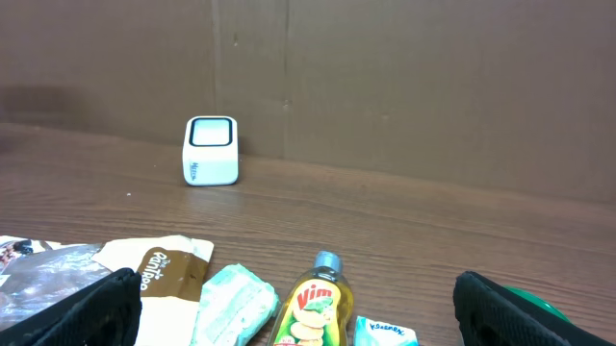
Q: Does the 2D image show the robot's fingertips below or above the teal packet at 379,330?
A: Above
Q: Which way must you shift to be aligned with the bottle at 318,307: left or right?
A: Right
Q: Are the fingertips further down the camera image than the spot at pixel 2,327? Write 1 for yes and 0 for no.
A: 0
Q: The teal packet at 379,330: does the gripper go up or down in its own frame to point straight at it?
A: Down
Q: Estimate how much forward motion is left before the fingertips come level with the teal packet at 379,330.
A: 11 cm
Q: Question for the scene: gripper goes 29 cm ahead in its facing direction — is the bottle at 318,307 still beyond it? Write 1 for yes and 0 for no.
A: 0
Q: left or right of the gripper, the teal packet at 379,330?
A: Right
